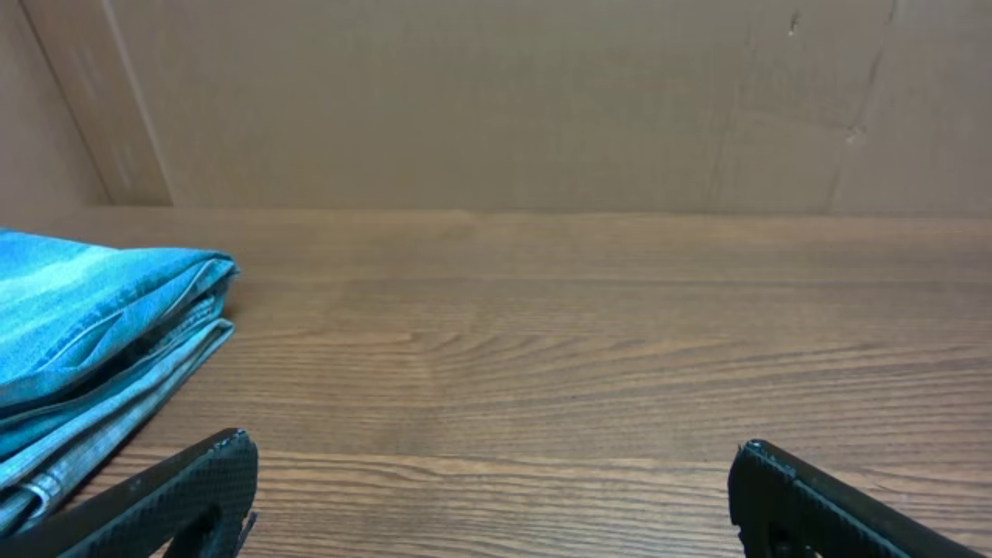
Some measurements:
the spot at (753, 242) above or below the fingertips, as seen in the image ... above
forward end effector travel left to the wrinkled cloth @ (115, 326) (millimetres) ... 177
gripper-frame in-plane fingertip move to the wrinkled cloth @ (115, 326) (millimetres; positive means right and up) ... (-223, -79)
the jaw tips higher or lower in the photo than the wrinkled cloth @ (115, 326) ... lower
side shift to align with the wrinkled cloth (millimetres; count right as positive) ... -223
